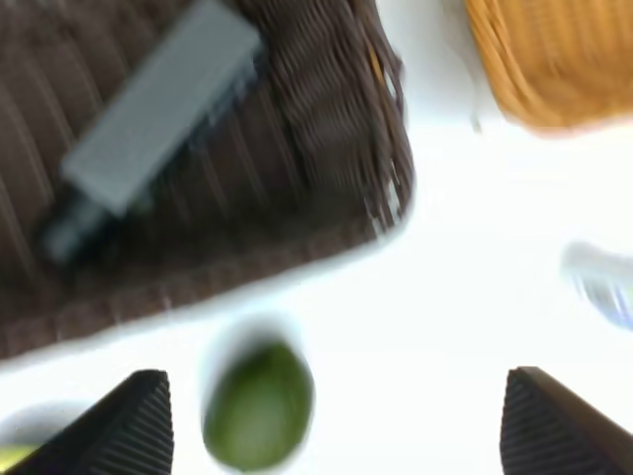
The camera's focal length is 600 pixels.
Query: Checking: how far is the dark brown basket at (326, 147) from my camera right now, in centimetres?
Result: 30.0cm.
Query: What is the depth value of the lime at (258, 405), in centimetres?
Result: 30.9cm.
Query: what's the real distance the lime at (258, 405) to the surface at (564, 239)
I need it in centimetres.
Result: 20.5cm.
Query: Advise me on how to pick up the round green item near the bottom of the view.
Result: Grip gently around its sides.
Query: Hey, which is nearer the camera, the surface at (586, 389) or the point at (149, 113)?
Result: The point at (149, 113).
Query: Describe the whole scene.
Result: A blurry view looks down on a white surface with a dark brown woven basket at the upper left, holding a grey object with a black end, and part of an orange-tan basket at the upper right. A round green item sits near the bottom, between two dark gripper fingers, with a yellow-green item partly visible at the lower left. A clear or pale bluish object is cut off by the right edge.
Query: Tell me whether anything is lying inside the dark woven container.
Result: Yes, a grey object with a black end.
